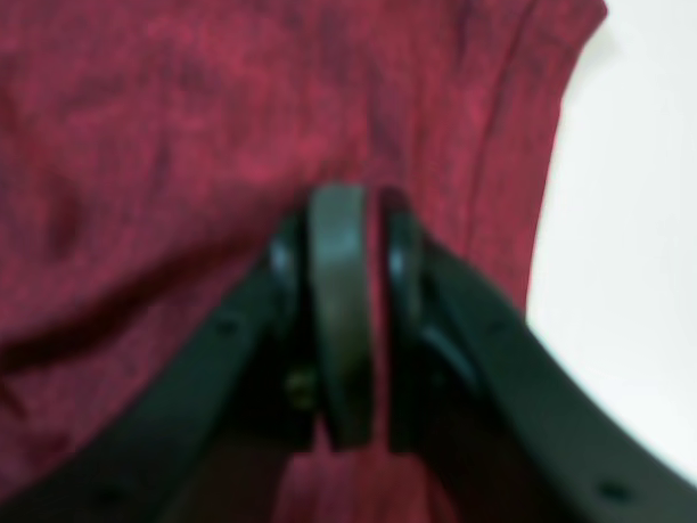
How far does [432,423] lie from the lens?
93mm

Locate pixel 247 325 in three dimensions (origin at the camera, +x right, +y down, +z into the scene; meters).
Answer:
(-0.014, 0.009, 0.086)

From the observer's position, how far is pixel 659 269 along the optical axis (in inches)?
5.95

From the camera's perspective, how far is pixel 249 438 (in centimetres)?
8.0

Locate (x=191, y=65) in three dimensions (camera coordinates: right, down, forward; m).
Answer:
(-0.034, -0.042, 0.138)

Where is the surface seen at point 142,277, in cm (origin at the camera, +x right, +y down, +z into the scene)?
(-4.1, 0.3, 12.6)

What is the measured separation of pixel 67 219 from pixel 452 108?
0.086m

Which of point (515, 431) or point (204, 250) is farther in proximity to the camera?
point (204, 250)

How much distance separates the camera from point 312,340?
0.093 meters

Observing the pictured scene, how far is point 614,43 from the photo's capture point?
0.530ft

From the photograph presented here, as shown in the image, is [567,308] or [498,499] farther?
[567,308]

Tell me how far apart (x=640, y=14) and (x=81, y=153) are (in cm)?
14.3

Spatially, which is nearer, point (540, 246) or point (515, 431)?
point (515, 431)

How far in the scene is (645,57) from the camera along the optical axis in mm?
162

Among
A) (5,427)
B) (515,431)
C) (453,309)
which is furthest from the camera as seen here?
(5,427)

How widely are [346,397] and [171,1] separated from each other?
9.9 cm

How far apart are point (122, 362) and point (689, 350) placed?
0.130 meters

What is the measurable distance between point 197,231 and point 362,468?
0.190 ft

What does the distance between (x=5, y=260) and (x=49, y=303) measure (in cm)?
1.4

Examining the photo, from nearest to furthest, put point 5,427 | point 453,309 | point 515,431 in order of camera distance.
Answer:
point 515,431
point 453,309
point 5,427

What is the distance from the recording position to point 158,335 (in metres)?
0.127

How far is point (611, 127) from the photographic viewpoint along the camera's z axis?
0.157 m

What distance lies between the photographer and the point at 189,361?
78 mm
